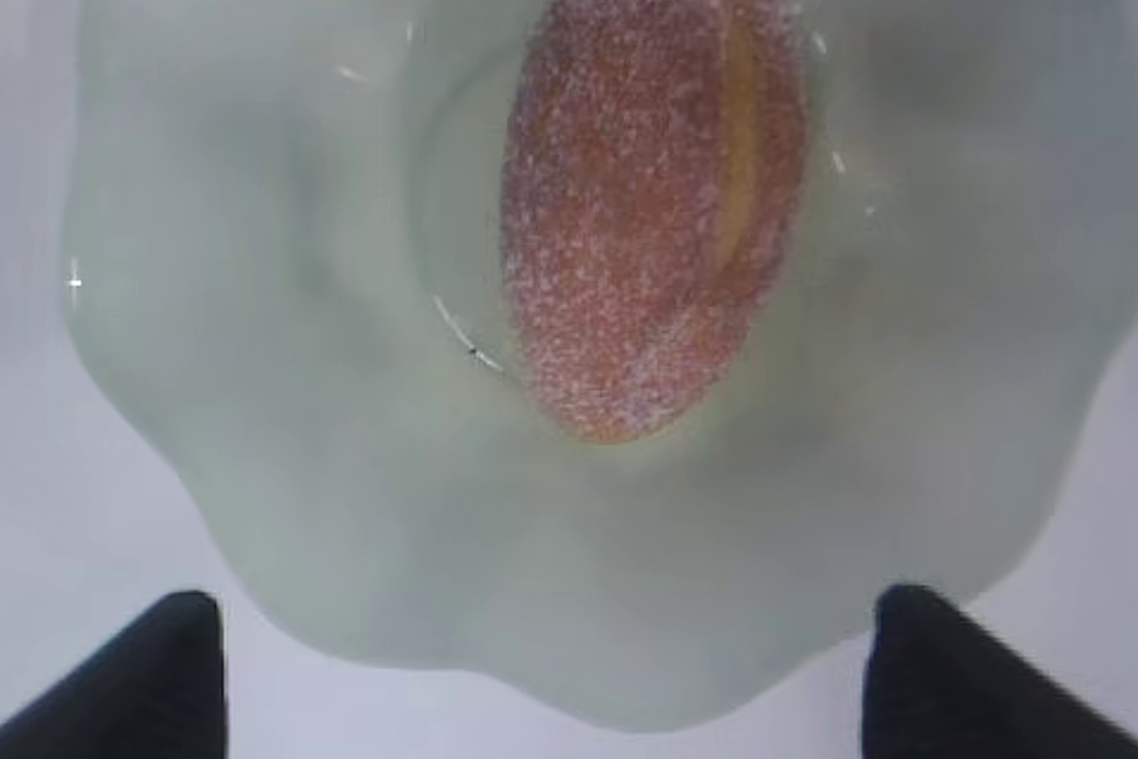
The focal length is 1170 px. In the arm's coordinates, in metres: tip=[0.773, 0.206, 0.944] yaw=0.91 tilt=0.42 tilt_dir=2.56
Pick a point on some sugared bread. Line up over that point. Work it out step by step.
Sugared bread: at (655, 165)
Going straight down, the gripper lands at: (556, 533)
Error right in the image ≈ 0.019 m
Error up in the image ≈ 0.074 m
Image right, in the arm's axes = (cos(yaw), sin(yaw)) = (cos(0.91), sin(0.91)) = (0.614, 0.790)
Image up, in the arm's axes = (-sin(yaw), cos(yaw)) = (-0.790, 0.614)
Move = error right * image right + error up * image up = 0.019 * (0.614, 0.790) + 0.074 * (-0.790, 0.614) = (-0.047, 0.060) m
Target = tip + move = (0.773, 0.206) + (-0.047, 0.060) = (0.726, 0.266) m
Distance to move = sqrt((-0.047)^2 + 0.060^2) = 0.076 m
Lined up before moving (within 0.02 m)? 0.076 >= 0.02, so no
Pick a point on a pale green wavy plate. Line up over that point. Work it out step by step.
Pale green wavy plate: at (239, 379)
Going straight down, the gripper lands at: (556, 533)
Error right in the image ≈ -0.066 m
Error up in the image ≈ 0.033 m
Image right, in the arm's axes = (cos(yaw), sin(yaw)) = (cos(0.91), sin(0.91)) = (0.614, 0.790)
Image up, in the arm's axes = (-sin(yaw), cos(yaw)) = (-0.790, 0.614)
Move = error right * image right + error up * image up = -0.066 * (0.614, 0.790) + 0.033 * (-0.790, 0.614) = (-0.067, -0.032) m
Target = tip + move = (0.773, 0.206) + (-0.067, -0.032) = (0.706, 0.174) m
Distance to move = sqrt((-0.067)^2 + (-0.032)^2) = 0.074 m
Lined up before moving (within 0.02 m)? 0.074 >= 0.02, so no
